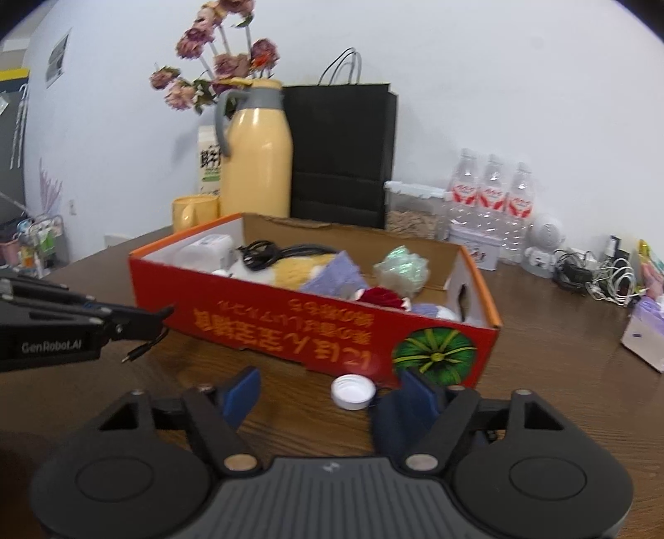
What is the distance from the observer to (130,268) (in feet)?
0.83

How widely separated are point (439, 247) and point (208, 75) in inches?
33.42

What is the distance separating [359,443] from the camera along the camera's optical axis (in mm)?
183

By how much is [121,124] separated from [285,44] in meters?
0.76

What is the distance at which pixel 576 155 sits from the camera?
1.551 ft

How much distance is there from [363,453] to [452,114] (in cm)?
67.0

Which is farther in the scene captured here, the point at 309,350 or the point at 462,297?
the point at 462,297

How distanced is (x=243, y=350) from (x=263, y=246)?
129 mm

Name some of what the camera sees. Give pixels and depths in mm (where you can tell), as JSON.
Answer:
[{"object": "red cardboard box", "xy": [290, 331], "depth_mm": 228}, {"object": "short black USB cable", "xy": [139, 352]}, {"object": "white bottle cap", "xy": [352, 392], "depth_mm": 213}]

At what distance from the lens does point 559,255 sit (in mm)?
544

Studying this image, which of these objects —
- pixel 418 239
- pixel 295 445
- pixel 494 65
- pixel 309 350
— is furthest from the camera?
pixel 494 65

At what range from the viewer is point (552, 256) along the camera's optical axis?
21.62 inches

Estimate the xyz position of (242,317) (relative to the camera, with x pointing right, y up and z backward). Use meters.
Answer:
(-0.071, -0.015, -0.236)

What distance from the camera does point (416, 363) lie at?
0.693ft

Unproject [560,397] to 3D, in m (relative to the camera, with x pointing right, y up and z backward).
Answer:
(0.214, -0.093, -0.223)

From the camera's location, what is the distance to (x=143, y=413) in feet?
0.22

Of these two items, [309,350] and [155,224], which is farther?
[155,224]

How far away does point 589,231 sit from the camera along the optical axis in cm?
52.5
